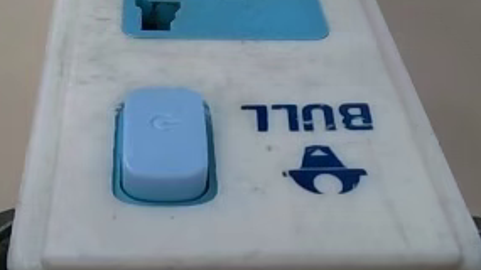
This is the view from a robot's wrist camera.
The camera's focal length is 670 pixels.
Which item needs only a narrow doorway for the arm to carry it through, the power strip or the pale blue switch?
Answer: The pale blue switch
If only the left half of the picture were blacked out, would the pale blue switch be mostly blacked out too?
Answer: Yes
Which side should I shove the pale blue switch from, right or left, so it slides out of the frame across the more distant side edge?
Answer: Left
